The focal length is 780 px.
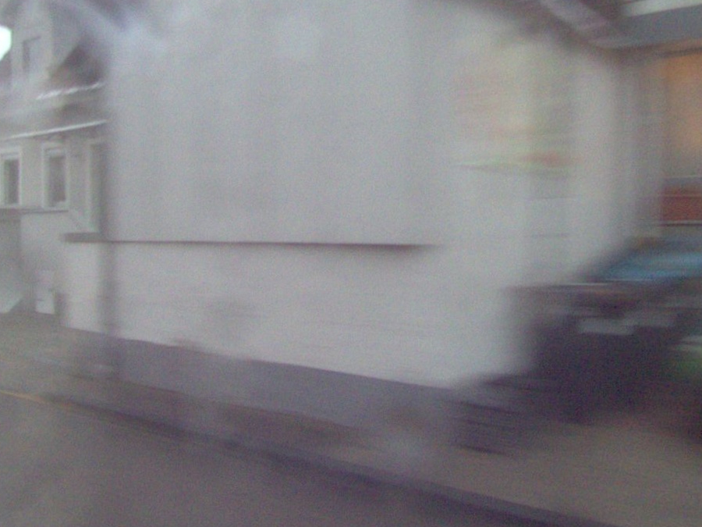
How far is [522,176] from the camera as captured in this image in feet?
21.5

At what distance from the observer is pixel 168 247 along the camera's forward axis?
25.4 feet

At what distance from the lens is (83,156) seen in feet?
54.6

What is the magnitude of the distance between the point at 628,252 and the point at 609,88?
1713 mm

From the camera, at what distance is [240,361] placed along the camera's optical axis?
7.09 meters

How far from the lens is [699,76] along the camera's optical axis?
340 inches

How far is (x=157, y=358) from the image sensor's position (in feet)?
25.9

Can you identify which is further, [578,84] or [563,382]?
[578,84]

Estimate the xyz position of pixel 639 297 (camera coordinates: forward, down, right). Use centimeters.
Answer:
(721, 30, 254)

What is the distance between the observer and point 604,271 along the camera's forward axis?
24.1 feet

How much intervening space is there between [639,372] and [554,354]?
0.73 m

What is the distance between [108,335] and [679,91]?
6.70 meters

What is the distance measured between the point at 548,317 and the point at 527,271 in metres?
0.45

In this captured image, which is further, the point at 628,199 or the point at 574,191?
the point at 628,199

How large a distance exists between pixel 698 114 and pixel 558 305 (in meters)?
3.56

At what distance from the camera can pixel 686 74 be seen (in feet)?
28.5

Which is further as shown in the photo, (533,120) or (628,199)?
(628,199)

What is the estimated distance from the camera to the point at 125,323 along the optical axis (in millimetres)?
8291

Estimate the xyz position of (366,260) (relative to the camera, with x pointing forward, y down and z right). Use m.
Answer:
(6.14, -0.02, 0.11)

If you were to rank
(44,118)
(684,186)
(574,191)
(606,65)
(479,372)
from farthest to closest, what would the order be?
(44,118) → (684,186) → (606,65) → (574,191) → (479,372)

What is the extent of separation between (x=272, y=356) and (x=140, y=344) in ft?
6.69

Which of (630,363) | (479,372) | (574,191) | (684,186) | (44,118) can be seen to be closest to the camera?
(479,372)

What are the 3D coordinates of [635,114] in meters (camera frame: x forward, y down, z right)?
(8.69, -1.56, 3.03)
